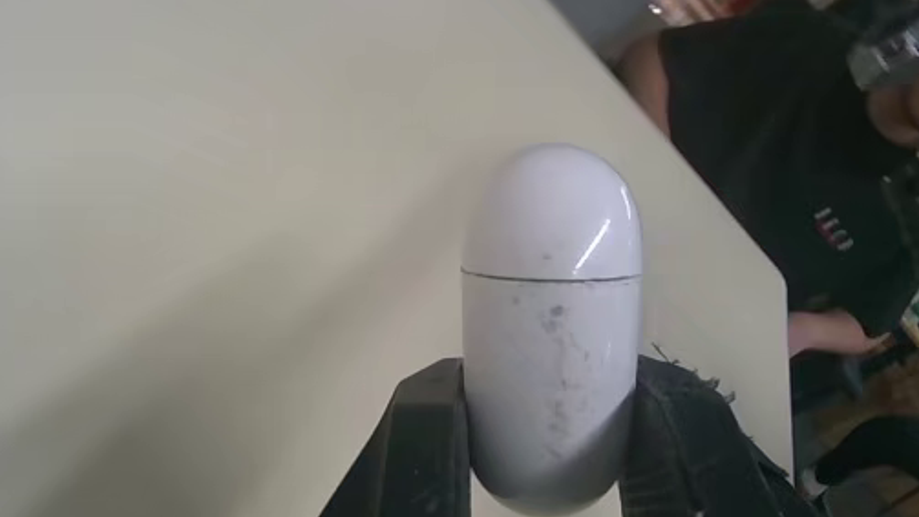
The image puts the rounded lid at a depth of 3 inches.
